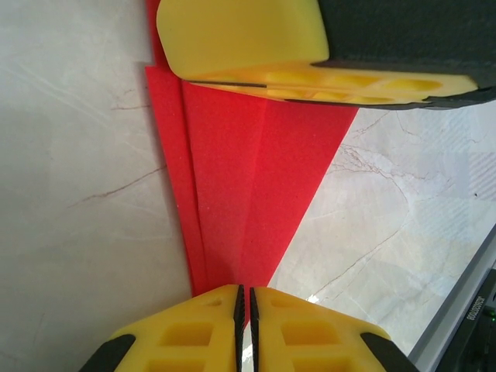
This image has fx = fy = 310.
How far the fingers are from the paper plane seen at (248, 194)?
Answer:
0.033 m
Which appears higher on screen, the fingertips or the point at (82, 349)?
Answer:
the fingertips
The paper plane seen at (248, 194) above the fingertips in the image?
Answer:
yes
